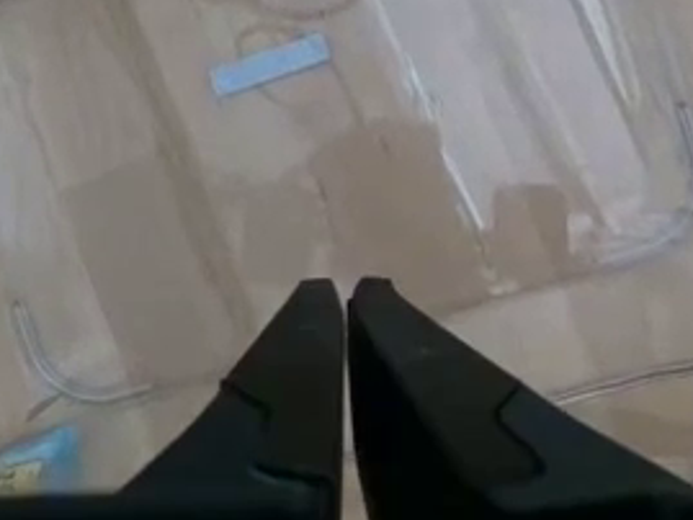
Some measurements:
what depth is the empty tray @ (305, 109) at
26.7 cm
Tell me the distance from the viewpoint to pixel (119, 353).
28.0 cm
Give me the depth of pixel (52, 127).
27.3 cm
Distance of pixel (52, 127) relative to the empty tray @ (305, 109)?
8.7 cm
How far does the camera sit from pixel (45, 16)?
26.8 cm
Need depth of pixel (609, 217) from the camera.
26.5 cm
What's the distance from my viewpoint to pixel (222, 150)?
27.0 cm
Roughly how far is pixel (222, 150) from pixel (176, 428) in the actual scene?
9.5 cm
